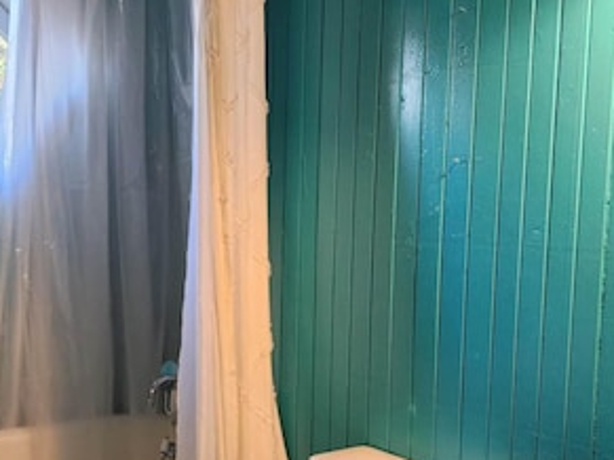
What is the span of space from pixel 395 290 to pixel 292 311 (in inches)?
19.1

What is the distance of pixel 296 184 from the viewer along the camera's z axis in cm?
280

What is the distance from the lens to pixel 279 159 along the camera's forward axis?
9.41ft

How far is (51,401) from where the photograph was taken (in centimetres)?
307

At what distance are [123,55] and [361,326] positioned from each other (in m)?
1.32

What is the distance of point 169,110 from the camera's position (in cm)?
320

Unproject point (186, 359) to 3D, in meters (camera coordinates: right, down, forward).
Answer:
(-0.36, 0.39, 2.70)

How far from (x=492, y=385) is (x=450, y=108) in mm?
673

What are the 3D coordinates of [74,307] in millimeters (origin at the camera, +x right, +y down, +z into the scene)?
(-797, 264, 3103)

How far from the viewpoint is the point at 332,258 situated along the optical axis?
2.66 meters

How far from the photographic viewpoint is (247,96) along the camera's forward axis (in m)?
2.67

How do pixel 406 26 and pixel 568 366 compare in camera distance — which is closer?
pixel 568 366

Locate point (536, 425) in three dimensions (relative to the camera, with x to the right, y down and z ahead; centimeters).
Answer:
(51, 44, 206)

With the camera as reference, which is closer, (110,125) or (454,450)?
(454,450)

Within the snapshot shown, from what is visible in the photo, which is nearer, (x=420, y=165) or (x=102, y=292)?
(x=420, y=165)

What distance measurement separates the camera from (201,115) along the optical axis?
2636 mm

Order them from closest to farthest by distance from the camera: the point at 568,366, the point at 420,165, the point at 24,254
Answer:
1. the point at 568,366
2. the point at 420,165
3. the point at 24,254

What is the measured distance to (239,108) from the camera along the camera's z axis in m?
2.67

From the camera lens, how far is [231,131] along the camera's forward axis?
8.74 feet

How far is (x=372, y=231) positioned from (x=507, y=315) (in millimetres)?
516

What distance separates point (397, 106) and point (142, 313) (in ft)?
4.16

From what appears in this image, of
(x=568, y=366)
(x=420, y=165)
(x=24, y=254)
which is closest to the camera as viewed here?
(x=568, y=366)

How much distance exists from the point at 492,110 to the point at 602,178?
1.12ft
